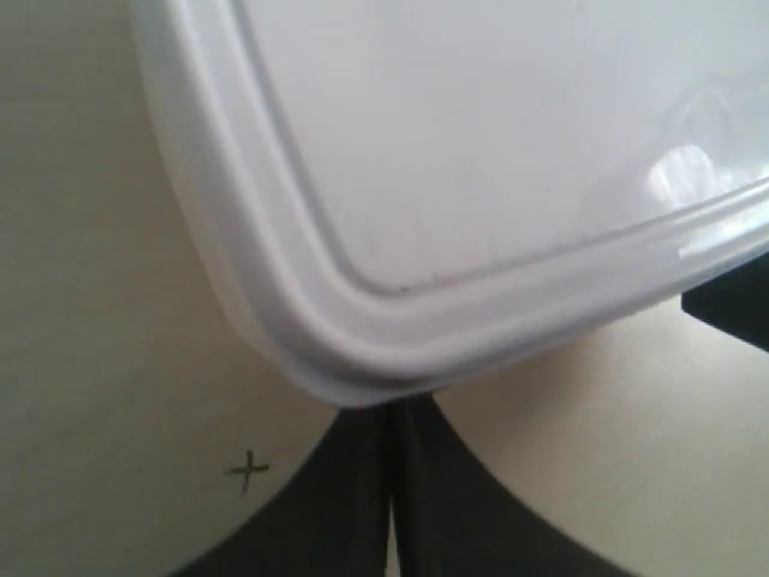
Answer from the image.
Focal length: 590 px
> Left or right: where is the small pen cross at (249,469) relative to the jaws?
Pretty sure it's left.
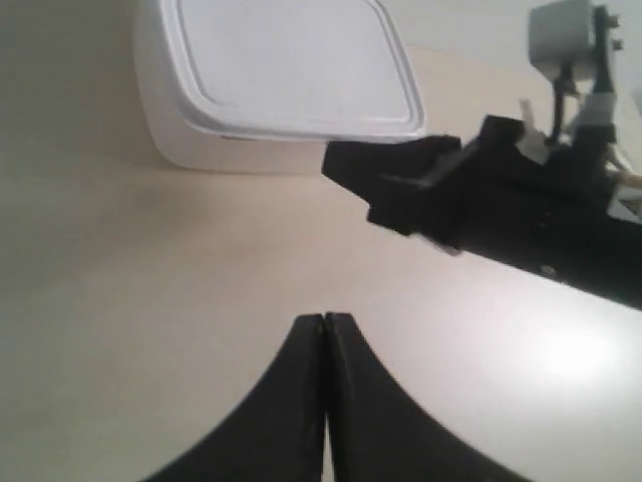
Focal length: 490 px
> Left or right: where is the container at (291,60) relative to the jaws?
Pretty sure it's left.
